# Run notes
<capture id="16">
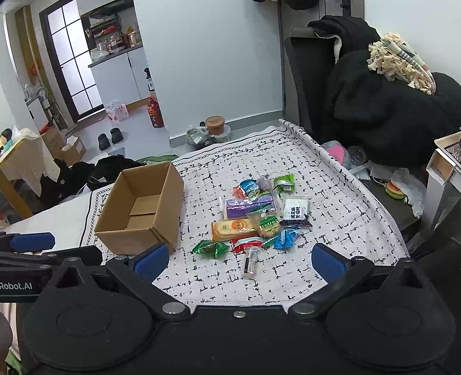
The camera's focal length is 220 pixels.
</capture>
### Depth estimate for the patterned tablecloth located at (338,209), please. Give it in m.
around 0.44 m

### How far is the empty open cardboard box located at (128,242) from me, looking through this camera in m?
around 0.40 m

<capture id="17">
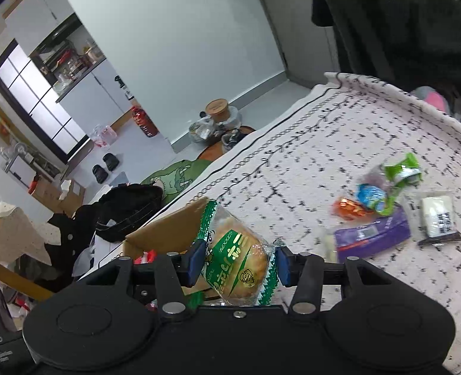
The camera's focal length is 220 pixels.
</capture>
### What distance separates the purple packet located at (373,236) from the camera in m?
around 0.21 m

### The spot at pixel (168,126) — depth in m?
around 1.29 m

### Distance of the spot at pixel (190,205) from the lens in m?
around 0.27 m

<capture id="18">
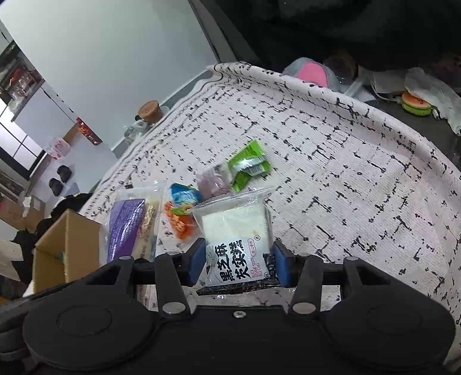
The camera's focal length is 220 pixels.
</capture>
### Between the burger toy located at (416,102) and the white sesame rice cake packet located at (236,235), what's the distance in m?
around 0.35 m

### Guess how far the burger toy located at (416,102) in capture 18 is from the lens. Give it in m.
around 0.24 m

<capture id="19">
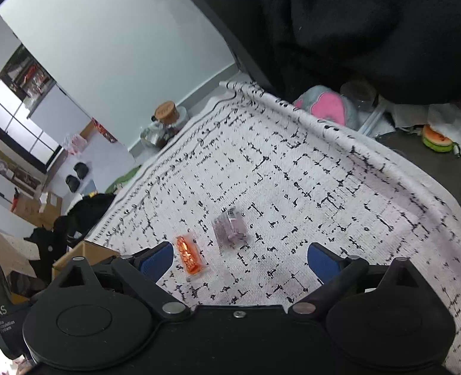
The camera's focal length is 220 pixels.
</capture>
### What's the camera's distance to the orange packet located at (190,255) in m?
around 0.29 m

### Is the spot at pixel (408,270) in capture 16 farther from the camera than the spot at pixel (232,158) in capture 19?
no

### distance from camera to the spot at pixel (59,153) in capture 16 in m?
around 1.63 m

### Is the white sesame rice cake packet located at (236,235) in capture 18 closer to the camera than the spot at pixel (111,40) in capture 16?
yes

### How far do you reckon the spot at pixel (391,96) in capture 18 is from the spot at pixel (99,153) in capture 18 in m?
around 1.73 m

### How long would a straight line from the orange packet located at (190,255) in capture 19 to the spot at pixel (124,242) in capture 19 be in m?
around 0.18 m

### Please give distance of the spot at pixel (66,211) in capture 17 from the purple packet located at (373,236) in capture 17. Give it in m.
around 1.92 m

